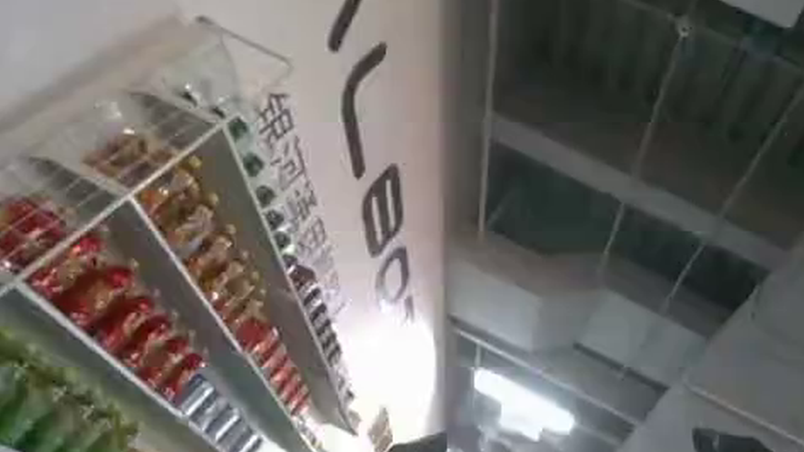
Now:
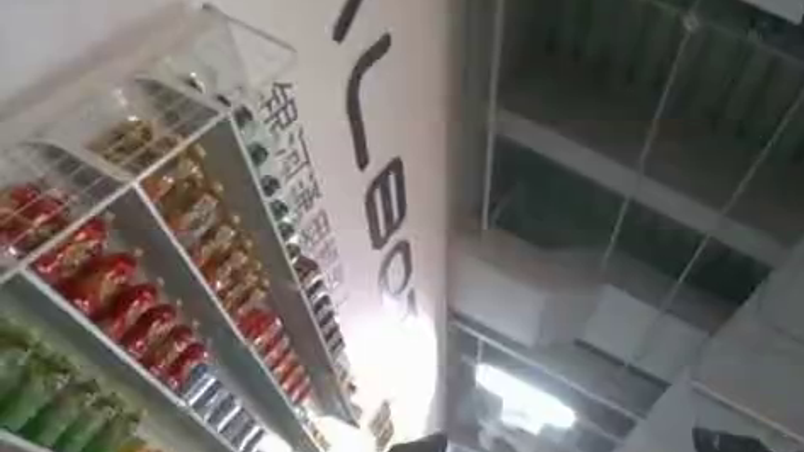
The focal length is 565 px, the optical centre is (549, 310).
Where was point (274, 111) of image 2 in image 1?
[269, 121]
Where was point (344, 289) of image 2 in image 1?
[341, 297]
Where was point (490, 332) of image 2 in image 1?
[488, 336]
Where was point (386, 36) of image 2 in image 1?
[381, 45]
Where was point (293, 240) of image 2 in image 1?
[289, 249]
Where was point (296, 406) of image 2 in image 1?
[294, 415]
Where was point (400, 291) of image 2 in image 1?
[397, 297]
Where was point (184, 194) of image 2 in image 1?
[179, 206]
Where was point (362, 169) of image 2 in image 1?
[358, 176]
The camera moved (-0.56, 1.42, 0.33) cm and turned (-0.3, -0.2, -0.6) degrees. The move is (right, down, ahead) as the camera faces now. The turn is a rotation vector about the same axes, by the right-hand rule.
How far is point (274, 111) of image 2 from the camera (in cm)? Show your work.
Match in image 1: (269, 121)
Lens distortion: small
Corrected for the turn = (269, 121) rotated by (0.3, 0.2, 0.6) degrees = (273, 115)
Disparity in y = 115 - 111 = 4 px, too small to triangulate
Depth by eye ≈ 232.3 cm
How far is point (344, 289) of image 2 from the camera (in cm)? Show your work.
Match in image 1: (341, 297)
Lens distortion: small
Corrected for the turn = (341, 297) rotated by (0.3, 0.2, 0.6) degrees = (343, 292)
Disparity in y = 292 - 289 = 3 px, too small to triangulate
Depth by eye ≈ 381.7 cm
